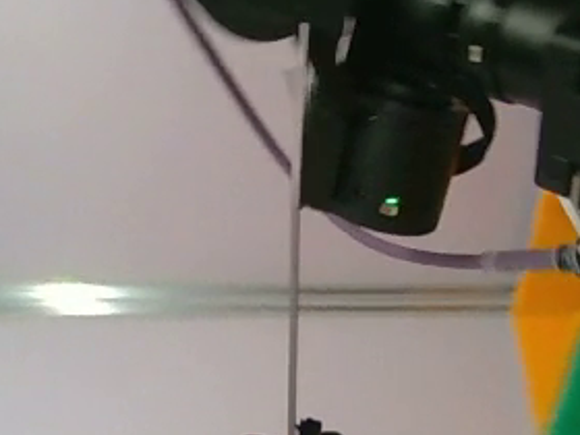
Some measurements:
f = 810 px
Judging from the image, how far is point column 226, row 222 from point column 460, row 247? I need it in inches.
Around 10.6 inches.
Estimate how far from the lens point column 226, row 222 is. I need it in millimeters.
Somewhere near 917 millimeters.
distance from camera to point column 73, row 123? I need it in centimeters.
83.4 centimeters or so.
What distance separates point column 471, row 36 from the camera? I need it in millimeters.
298 millimeters or so.
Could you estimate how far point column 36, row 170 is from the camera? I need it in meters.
It's 0.874 meters away.
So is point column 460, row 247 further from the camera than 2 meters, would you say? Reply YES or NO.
NO
